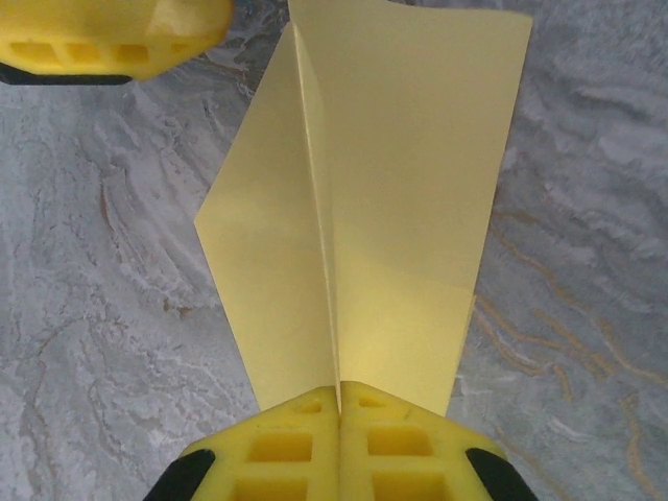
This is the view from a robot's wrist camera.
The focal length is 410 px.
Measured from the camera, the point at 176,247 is 14.6 cm away.
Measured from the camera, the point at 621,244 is 10.7 cm away.
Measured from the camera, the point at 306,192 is 13.9 cm away.
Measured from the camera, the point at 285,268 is 13.1 cm away.
